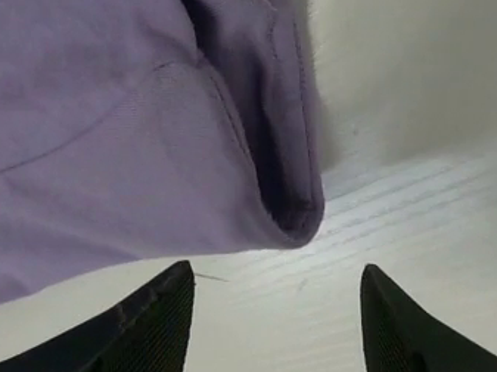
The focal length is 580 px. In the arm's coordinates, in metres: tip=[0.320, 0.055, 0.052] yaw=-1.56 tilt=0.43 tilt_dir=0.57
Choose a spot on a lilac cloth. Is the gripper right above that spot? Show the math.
Lilac cloth: pixel (64, 77)
Going straight down, the gripper lands at: (306, 211)
Error right in the picture ~ -0.076 m
Error up in the picture ~ 0.038 m
Picture right, in the arm's axes = (cos(yaw), sin(yaw)) = (cos(-1.56), sin(-1.56)) = (0.011, -1.000)
Picture up, in the arm's axes = (-sin(yaw), cos(yaw)) = (1.000, 0.011)
Move = error right * picture right + error up * picture up = -0.076 * (0.011, -1.000) + 0.038 * (1.000, 0.011) = (0.037, 0.076) m
New position = tip + move = (0.320, 0.055) + (0.037, 0.076) = (0.357, 0.131) m
Length of the move = sqrt(0.037**2 + 0.076**2) = 0.085 m
Lined up (within 0.02 m)? 0.085 >= 0.02, so no
